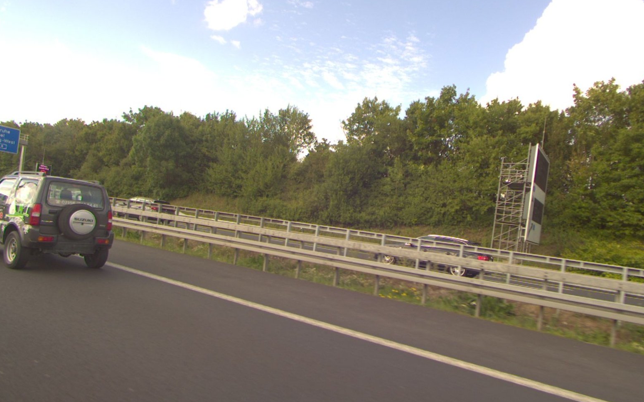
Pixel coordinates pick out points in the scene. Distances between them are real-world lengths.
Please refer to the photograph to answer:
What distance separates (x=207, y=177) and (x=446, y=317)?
45.2 m

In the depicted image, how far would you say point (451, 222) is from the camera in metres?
32.1

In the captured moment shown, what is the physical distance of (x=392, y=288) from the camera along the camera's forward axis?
1188 centimetres

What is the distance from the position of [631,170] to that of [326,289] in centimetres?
2617

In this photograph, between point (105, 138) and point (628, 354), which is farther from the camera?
point (105, 138)

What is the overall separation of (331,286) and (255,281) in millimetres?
1871

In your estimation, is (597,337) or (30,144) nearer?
(597,337)

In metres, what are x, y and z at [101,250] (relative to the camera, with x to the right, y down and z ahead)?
(-3.89, 0.86, 7.53)

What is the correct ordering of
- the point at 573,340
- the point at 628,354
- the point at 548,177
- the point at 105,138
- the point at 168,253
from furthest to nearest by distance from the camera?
the point at 105,138 → the point at 548,177 → the point at 168,253 → the point at 573,340 → the point at 628,354

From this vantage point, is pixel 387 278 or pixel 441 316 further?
pixel 387 278

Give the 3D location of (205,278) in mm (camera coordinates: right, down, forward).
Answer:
(-2570, 1659, 9194)

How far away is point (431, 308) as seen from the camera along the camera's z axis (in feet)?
28.3

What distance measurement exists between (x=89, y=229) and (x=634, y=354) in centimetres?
943

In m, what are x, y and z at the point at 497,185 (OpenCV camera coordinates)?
(13.16, -1.14, 30.03)

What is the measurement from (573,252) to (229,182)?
34.6 meters

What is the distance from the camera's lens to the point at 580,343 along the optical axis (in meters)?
6.85

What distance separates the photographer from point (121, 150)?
62.3 m

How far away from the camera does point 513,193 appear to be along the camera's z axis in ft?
96.7

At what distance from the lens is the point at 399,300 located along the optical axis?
9.96 m

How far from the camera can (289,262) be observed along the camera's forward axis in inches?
561

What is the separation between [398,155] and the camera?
3856 centimetres

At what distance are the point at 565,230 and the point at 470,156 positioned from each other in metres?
8.62

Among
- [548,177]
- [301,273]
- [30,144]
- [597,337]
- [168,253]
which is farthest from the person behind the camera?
[30,144]
